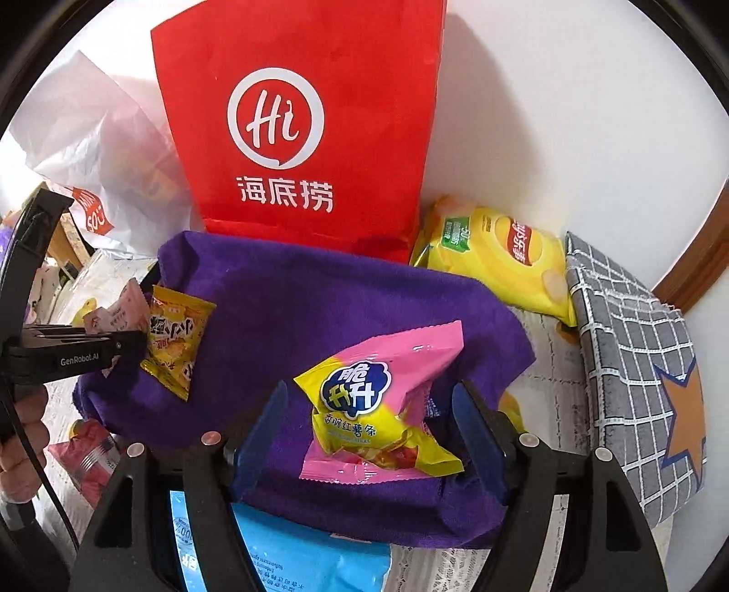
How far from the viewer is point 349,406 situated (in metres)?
0.12

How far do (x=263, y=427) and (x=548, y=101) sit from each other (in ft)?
1.08

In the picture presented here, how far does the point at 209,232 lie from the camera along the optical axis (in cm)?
26.3

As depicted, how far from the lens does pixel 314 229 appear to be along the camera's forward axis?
23.2cm

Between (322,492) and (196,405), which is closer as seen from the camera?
(322,492)

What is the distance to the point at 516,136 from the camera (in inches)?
8.49

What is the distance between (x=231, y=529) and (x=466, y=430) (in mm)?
81

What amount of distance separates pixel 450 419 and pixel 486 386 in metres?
0.03

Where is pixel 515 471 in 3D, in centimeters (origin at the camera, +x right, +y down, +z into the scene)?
(4.0, 4.5, 6.1)

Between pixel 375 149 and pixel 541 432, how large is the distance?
0.811 ft

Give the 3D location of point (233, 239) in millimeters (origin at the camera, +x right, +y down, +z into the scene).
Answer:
(-137, -71, 250)

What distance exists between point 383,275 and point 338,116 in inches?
5.34

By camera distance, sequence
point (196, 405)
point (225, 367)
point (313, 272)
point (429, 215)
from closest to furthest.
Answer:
point (196, 405)
point (225, 367)
point (313, 272)
point (429, 215)

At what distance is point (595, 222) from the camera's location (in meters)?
0.26

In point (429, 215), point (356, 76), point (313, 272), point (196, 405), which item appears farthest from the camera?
point (429, 215)

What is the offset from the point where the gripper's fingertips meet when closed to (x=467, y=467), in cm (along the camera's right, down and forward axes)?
(5.6, 5.7, 1.2)

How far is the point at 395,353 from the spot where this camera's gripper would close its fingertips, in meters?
0.02

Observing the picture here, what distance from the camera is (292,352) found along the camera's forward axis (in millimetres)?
219

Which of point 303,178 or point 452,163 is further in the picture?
point 452,163

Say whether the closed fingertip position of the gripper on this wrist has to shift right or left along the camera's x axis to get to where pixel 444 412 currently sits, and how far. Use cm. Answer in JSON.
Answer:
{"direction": "right", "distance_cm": 5.1}

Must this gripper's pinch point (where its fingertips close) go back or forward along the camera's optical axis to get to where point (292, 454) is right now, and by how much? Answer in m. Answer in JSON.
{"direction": "forward", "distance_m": 0.041}

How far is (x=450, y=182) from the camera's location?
0.28m

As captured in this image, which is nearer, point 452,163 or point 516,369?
point 516,369

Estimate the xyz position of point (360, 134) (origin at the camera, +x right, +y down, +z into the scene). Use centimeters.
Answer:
(-0.6, -11.4, 15.7)

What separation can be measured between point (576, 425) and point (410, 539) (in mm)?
179

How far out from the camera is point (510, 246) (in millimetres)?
251

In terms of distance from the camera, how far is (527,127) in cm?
20.3
